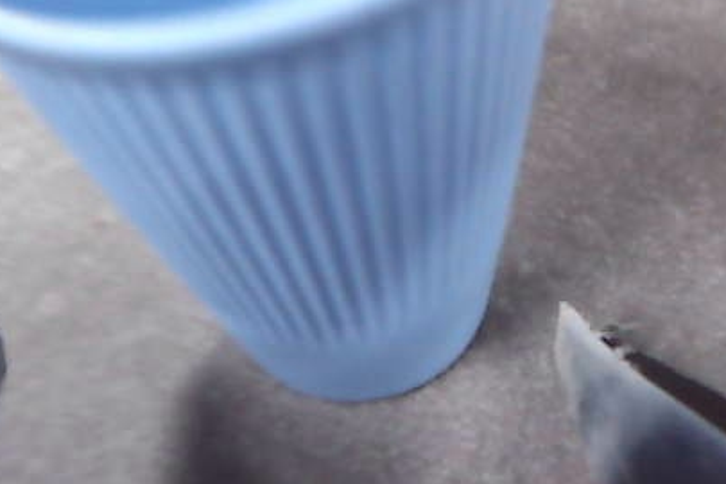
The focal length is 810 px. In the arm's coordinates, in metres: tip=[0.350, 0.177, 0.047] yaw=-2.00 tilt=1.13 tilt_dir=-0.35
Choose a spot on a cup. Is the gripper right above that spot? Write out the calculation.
Cup: at (294, 113)
Where the gripper would land: (287, 339)
Offset right in the image ≈ 0.011 m
Offset up in the image ≈ -0.012 m (as if seen from straight overhead; perspective puts the point's pixel above the landing spot)
Image right, in the arm's axes = (cos(yaw), sin(yaw)) = (cos(-2.00), sin(-2.00)) = (-0.416, -0.909)
Image up, in the arm's axes = (-sin(yaw), cos(yaw)) = (0.909, -0.416)
Move = offset right · image right + offset up · image up = 0.011 · (-0.416, -0.909) + (-0.012) · (0.909, -0.416) = (-0.015, -0.005) m
Target = tip + move = (0.350, 0.177) + (-0.015, -0.005) = (0.335, 0.172) m
Length of the move = √((-0.015)² + (-0.005)²) = 0.016 m
Lined up (within 0.02 m)? 0.016 < 0.02, so yes
